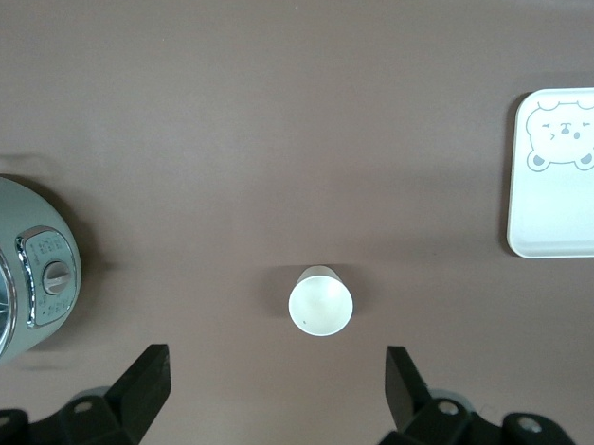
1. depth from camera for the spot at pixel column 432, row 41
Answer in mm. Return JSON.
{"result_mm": 468}
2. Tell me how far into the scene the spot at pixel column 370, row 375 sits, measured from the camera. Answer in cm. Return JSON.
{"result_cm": 54.6}
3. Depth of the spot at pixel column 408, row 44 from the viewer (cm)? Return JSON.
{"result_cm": 46.9}
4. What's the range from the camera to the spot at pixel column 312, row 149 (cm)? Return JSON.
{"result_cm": 49.5}
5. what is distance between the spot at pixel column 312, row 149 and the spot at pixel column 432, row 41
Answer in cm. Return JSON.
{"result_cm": 20.5}
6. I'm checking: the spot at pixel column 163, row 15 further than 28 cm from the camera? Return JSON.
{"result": true}
